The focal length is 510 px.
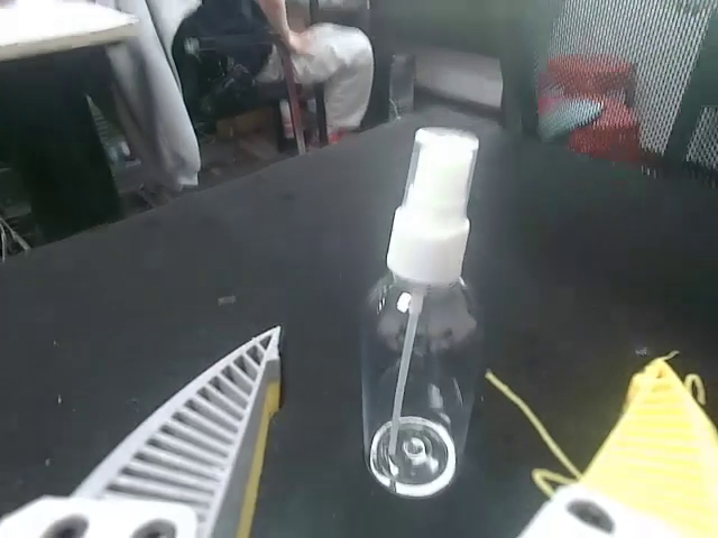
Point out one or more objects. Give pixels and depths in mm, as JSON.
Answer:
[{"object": "capped bottle", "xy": [420, 382], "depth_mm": 172}]

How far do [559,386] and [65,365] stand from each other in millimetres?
268

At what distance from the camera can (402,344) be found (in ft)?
0.545

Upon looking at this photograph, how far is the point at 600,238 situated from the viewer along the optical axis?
14.54 inches

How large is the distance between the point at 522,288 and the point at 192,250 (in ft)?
0.778

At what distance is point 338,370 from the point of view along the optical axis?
0.903 feet

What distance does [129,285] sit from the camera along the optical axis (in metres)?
0.352

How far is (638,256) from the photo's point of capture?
348mm

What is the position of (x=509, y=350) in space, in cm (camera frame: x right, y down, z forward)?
(9.0, 4.8, 28.1)

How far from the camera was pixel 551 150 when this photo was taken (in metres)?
0.506

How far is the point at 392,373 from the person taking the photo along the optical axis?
0.174 meters

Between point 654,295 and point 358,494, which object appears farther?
point 654,295

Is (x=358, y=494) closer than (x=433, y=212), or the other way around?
(x=433, y=212)

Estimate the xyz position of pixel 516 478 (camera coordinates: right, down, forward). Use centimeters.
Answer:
(7.2, 9.1, 21.7)

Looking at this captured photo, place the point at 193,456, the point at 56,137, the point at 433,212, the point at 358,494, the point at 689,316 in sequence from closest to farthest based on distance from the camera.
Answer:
1. the point at 193,456
2. the point at 433,212
3. the point at 358,494
4. the point at 689,316
5. the point at 56,137

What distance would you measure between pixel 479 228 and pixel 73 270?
301 mm

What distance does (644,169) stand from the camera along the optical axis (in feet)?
1.497

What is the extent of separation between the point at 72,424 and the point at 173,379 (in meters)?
0.051
